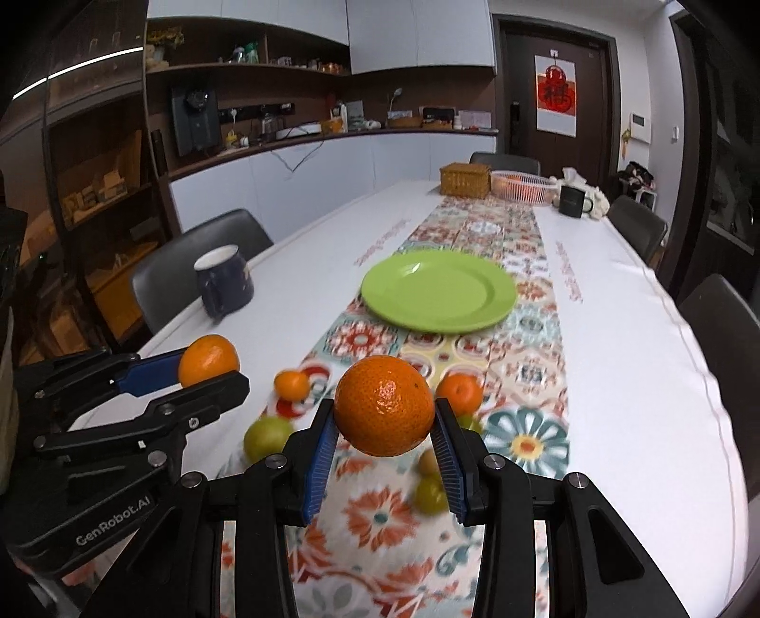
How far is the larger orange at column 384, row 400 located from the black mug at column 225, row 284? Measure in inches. 15.1 inches
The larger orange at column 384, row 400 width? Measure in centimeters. 3.6 centimeters
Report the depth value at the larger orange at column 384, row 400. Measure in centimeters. 9.8 centimeters
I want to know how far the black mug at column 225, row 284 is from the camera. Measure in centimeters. 38.8 centimeters
